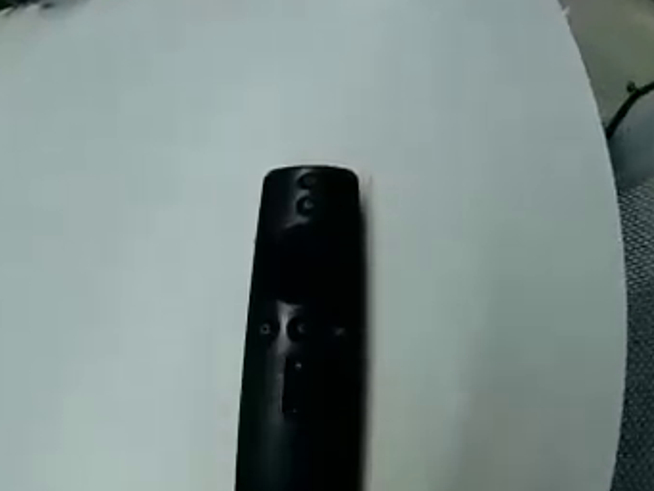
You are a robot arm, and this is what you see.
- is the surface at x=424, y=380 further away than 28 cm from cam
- no
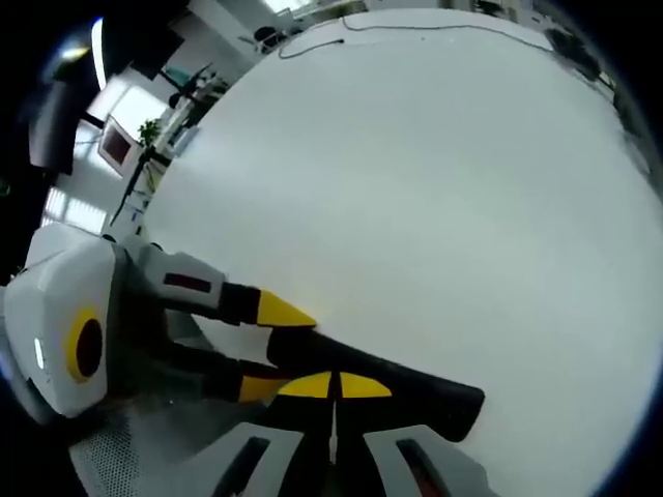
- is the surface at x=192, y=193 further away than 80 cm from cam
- no
